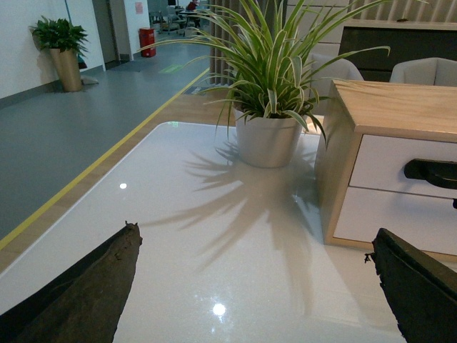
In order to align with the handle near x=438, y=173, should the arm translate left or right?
The lateral correction needed for the handle near x=438, y=173 is to the right.
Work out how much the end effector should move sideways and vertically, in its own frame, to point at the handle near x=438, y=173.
The sideways and vertical offset from the gripper's axis to the handle near x=438, y=173 is 24.9 cm right and 10.1 cm down.
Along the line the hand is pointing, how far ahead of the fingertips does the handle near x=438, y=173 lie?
The forward offset of the handle near x=438, y=173 from the gripper's fingertips along the gripper's pointing direction is 22.2 cm.
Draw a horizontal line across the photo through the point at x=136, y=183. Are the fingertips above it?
No.
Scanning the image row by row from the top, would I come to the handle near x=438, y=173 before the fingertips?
Yes.
